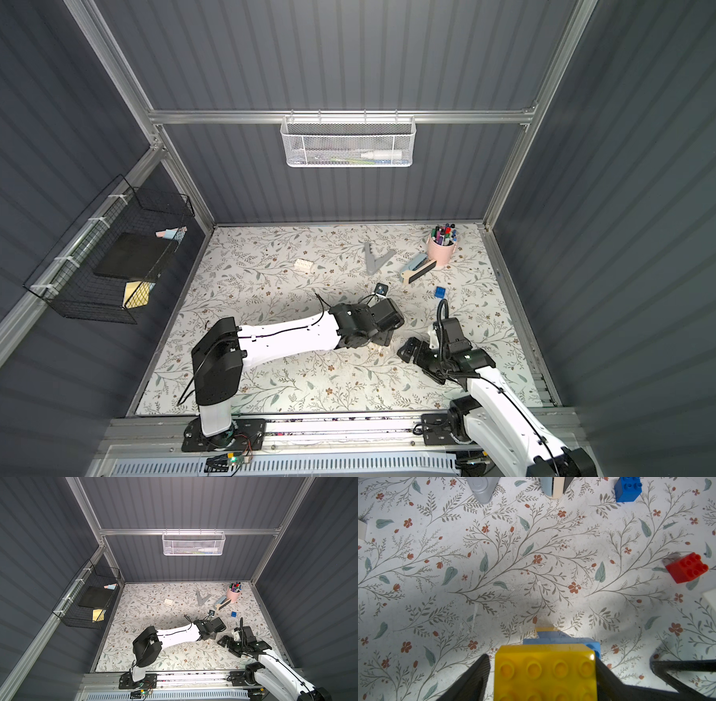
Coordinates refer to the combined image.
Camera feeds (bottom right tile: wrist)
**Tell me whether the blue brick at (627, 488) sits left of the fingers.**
No.

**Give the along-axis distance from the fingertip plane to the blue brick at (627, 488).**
7.5in.

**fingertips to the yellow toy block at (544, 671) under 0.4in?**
No.

